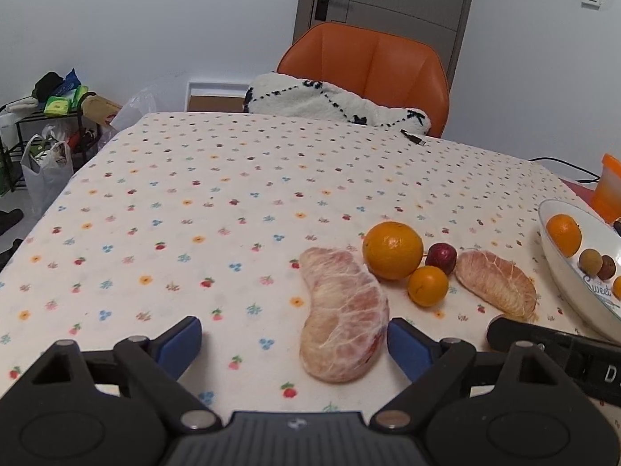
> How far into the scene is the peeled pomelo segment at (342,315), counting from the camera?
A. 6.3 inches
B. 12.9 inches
A.
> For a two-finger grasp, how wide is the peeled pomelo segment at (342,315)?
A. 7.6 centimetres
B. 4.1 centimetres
B.
